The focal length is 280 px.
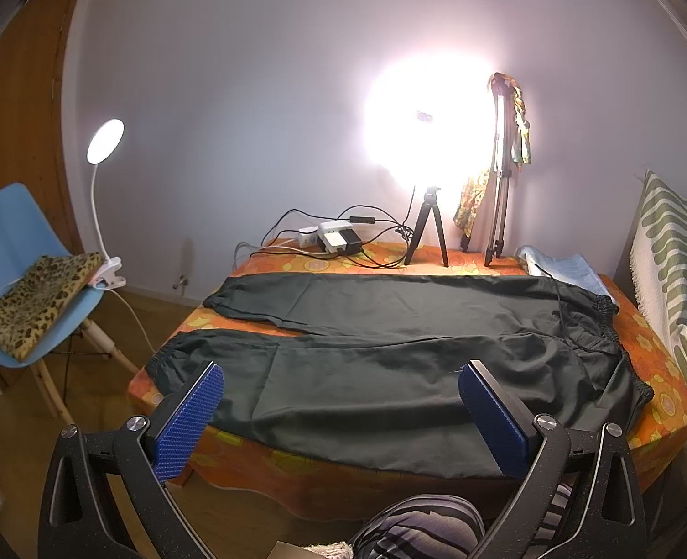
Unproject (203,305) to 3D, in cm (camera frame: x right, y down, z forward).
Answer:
(-29.3, 5.5, 53.5)

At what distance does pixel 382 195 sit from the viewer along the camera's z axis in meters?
0.716

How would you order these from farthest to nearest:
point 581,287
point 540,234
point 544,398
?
point 540,234, point 581,287, point 544,398

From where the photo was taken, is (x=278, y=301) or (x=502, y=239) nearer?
(x=278, y=301)

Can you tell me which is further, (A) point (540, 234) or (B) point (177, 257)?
(B) point (177, 257)

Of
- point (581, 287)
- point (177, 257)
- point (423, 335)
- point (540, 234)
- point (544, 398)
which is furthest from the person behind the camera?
point (177, 257)

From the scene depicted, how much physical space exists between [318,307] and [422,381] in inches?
9.38

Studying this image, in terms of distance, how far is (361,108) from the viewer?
60.7 centimetres

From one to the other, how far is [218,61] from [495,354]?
3.261 ft

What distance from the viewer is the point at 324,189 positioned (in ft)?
2.446

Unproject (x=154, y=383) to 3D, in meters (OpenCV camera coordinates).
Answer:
(-0.293, 0.161, 0.343)

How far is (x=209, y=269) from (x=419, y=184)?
806 mm

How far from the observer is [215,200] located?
33.06 inches

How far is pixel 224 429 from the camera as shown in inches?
11.15

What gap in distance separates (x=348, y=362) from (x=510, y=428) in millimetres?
334

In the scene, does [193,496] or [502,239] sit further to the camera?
[502,239]

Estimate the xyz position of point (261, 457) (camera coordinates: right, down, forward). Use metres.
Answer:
(-0.099, 0.216, 0.281)

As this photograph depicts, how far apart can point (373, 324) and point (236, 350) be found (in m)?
0.227

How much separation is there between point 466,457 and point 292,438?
196mm

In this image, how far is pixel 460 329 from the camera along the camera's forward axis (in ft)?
1.438

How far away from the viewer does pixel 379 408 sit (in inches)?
11.88

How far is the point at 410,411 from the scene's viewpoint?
29.8 centimetres

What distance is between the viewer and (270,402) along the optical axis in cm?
31.5
